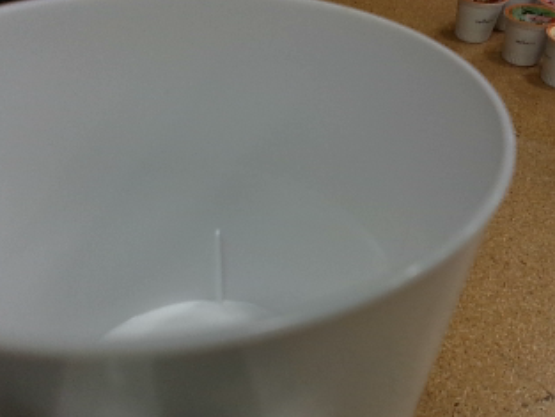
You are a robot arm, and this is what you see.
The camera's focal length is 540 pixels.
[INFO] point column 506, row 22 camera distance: 51.0cm
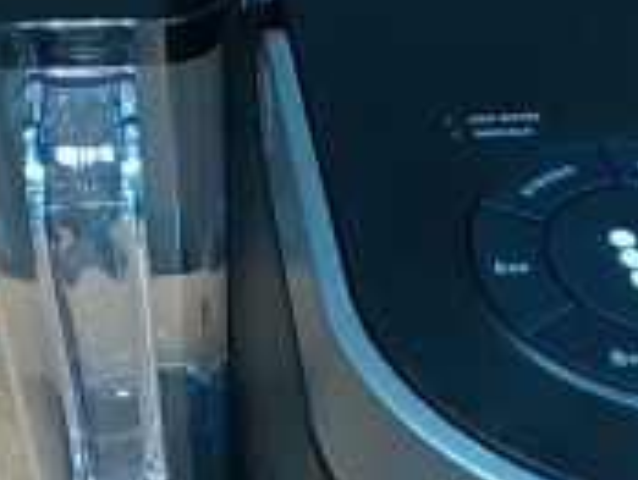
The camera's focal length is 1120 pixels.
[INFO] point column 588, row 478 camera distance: 16.2cm
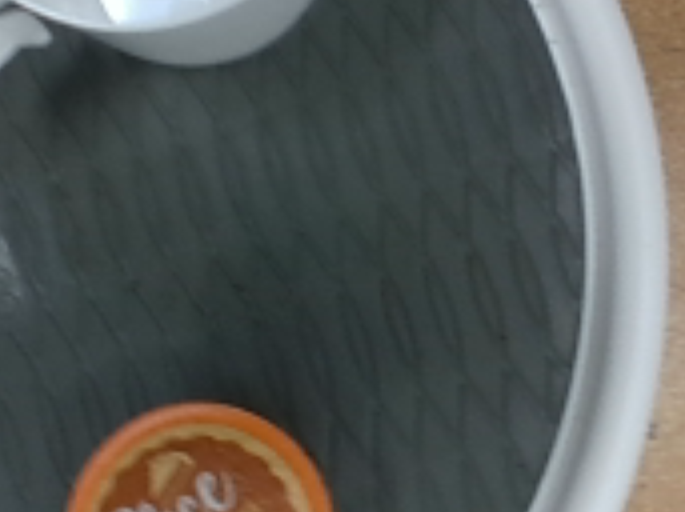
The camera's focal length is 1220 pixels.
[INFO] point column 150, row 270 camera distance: 27.6cm
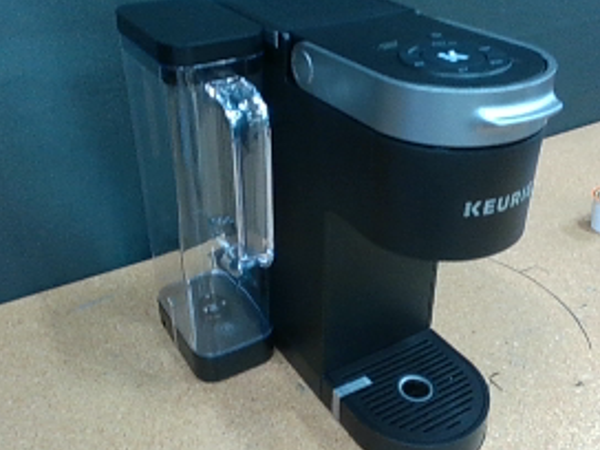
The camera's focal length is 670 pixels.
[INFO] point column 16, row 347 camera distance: 64.1cm
